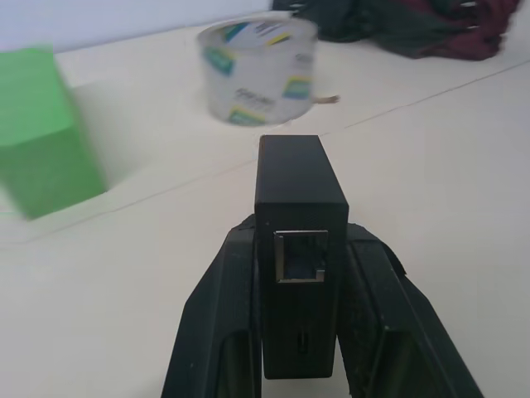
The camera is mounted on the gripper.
Along whichever side is longest, how long is the small black box (cm)? Just the number. -> 6.8
Ignore everything else; how wide is the small black box (cm)? Just the number. -> 1.9
what is distance of the small black box to the camera
[cm] Just the number. -> 7.0
